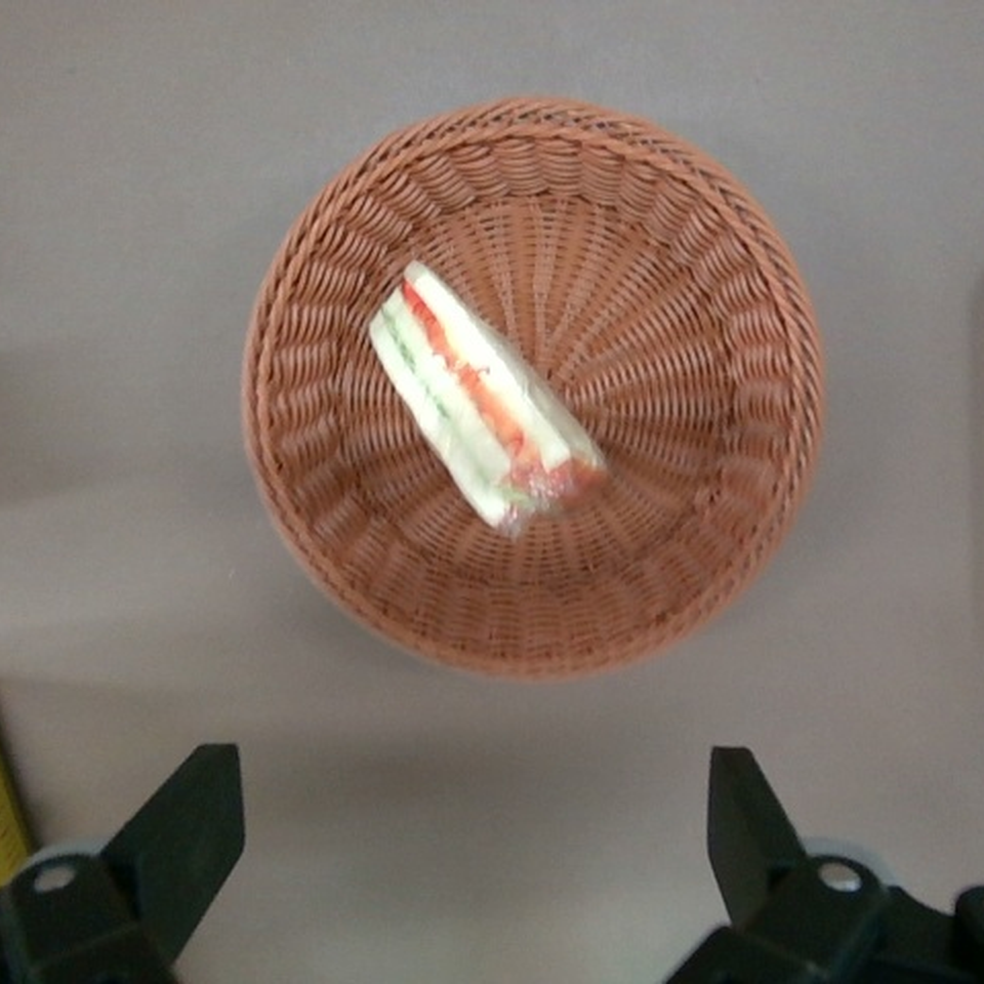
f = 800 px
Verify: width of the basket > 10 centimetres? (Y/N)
Y
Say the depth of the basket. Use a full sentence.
Along the camera's viewing axis, the basket is 44.1 centimetres out.
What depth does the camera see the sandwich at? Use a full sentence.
The distance between the camera and the sandwich comes out to 35.1 centimetres.
